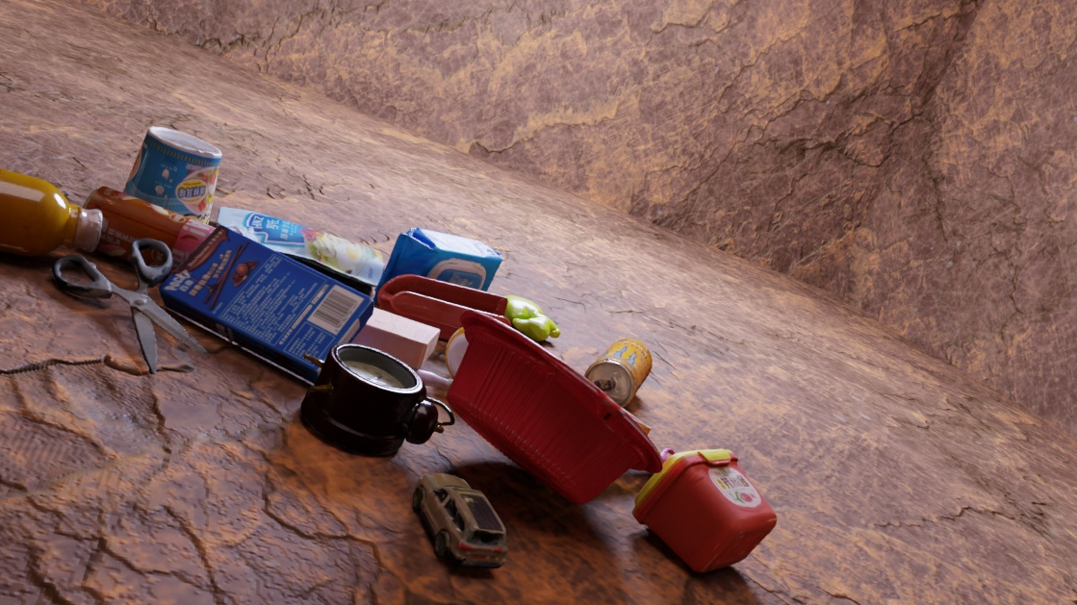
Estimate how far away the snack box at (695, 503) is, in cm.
70.3
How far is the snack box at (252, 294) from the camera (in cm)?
74.2
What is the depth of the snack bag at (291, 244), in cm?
101.3
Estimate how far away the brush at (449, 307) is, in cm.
94.6
